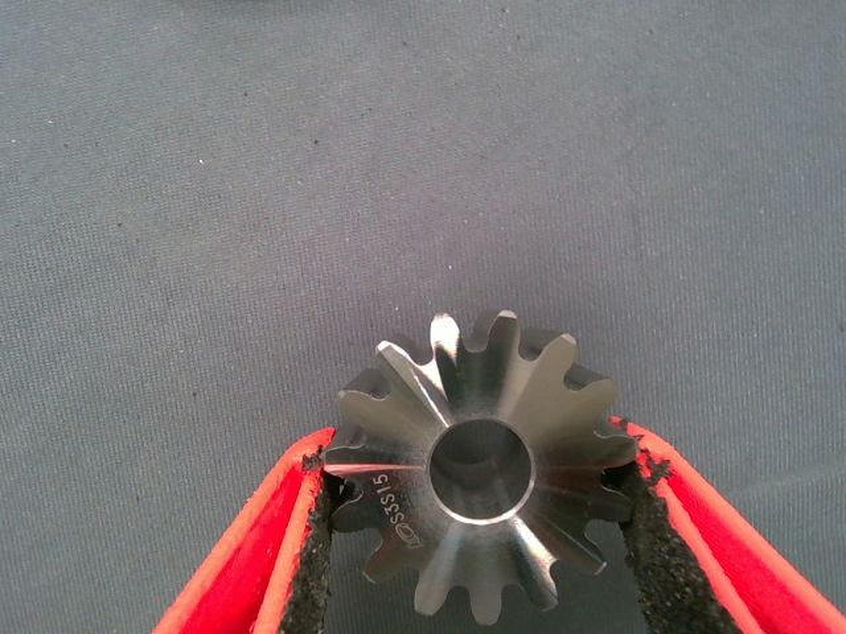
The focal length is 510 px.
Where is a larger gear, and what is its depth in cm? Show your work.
Location: (473, 445)
Opposite edges: (325, 467), (606, 467)
Apparent size = 606 − 325 = 281 px
Actual size ≈ 4.2 cm
Distance = focal length × actual size / apparent size = 510 × 4.2 / 281 = 7.6 cm
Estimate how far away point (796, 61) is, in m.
0.12
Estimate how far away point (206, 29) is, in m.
0.12
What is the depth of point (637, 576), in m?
0.08
